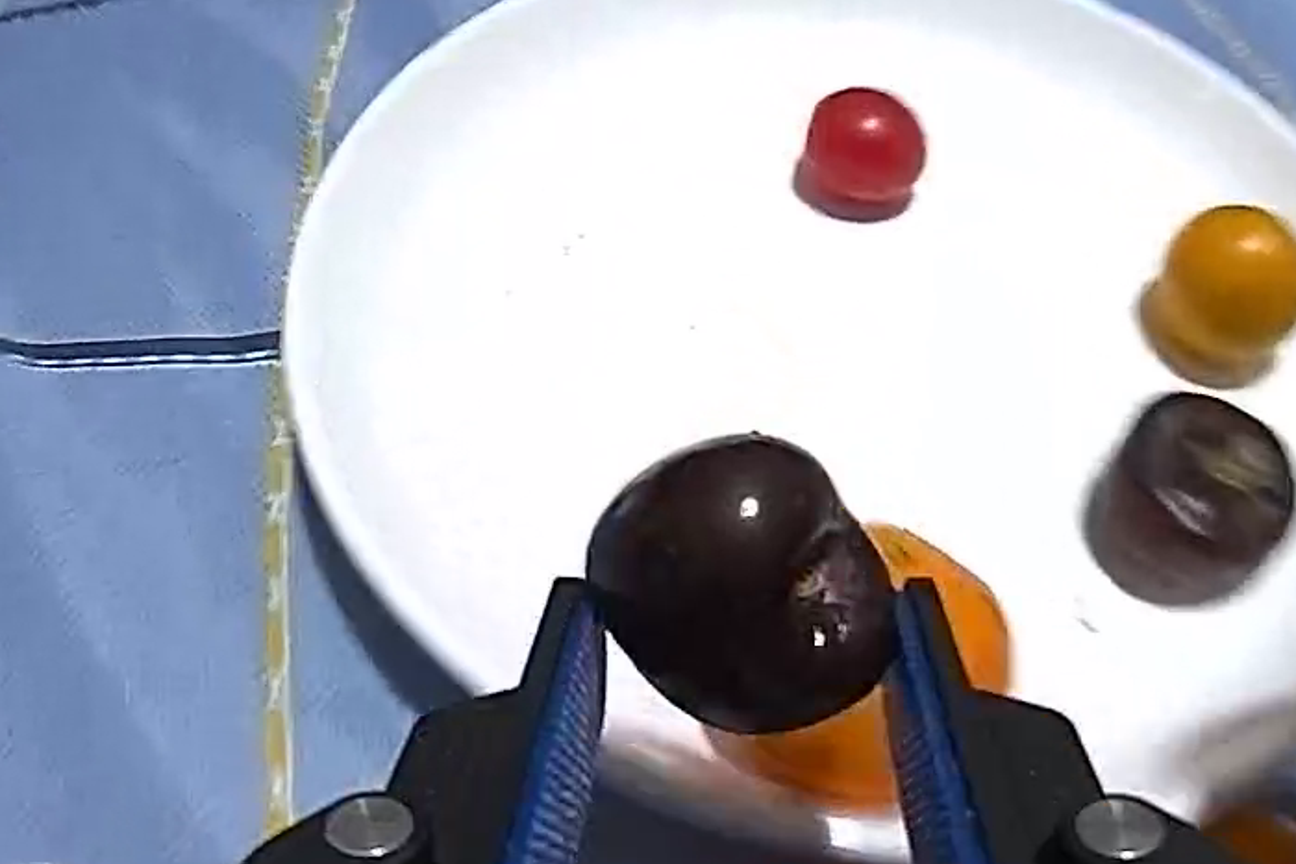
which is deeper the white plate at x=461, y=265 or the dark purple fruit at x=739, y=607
white plate
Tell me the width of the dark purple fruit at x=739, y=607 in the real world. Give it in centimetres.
2.6
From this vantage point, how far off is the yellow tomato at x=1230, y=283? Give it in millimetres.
239
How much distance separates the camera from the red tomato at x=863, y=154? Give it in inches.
10.7
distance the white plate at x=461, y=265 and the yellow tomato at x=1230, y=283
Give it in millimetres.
173
